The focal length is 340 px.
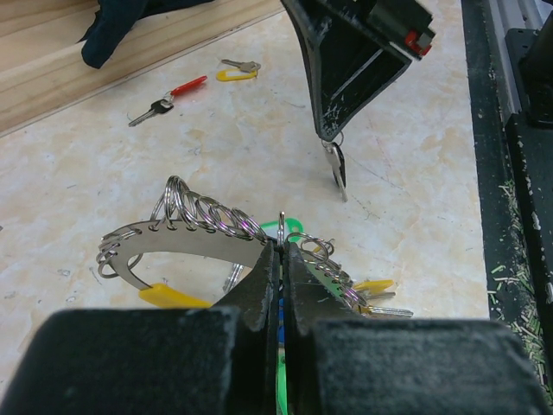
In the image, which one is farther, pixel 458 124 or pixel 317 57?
pixel 458 124

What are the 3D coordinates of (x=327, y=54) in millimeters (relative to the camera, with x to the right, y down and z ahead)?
(29, -96, 210)

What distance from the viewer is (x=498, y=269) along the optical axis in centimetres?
26.9

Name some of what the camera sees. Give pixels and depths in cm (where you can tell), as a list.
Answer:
- yellow-tagged key (235,73): 41.3 cm
- red-headed key (185,86): 38.5 cm
- small key (336,169): 28.2 cm
- keyring (186,235)
- black-headed key (162,106): 37.5 cm

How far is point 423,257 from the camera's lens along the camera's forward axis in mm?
260

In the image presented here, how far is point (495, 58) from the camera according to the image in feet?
1.451

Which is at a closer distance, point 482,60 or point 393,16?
point 393,16

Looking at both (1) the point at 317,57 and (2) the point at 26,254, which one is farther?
(2) the point at 26,254

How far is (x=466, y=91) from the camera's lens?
1.263ft

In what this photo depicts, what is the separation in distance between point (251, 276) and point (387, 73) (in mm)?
179

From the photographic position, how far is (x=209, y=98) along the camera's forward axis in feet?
1.263

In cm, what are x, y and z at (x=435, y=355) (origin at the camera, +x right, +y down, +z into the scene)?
(1.4, 1.4, 3.1)

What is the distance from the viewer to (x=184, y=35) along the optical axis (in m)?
0.427

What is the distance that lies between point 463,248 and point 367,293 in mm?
91

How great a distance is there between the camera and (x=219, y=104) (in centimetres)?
37.9

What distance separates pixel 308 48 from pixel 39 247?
0.848 feet

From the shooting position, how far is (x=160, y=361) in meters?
0.031

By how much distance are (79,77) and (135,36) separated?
0.254ft
